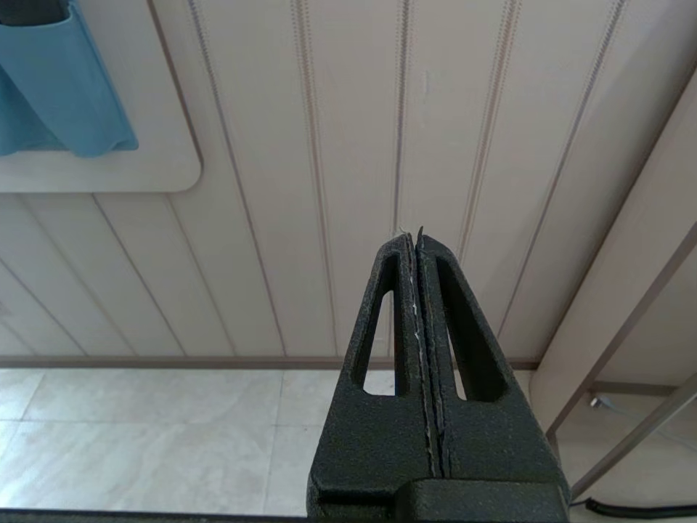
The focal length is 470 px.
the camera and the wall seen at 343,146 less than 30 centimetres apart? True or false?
False.
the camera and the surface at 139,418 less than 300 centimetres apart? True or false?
True.
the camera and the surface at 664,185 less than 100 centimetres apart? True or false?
True.
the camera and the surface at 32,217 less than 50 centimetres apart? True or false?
False.
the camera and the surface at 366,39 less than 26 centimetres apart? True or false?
False.
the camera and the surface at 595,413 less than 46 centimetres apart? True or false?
False.
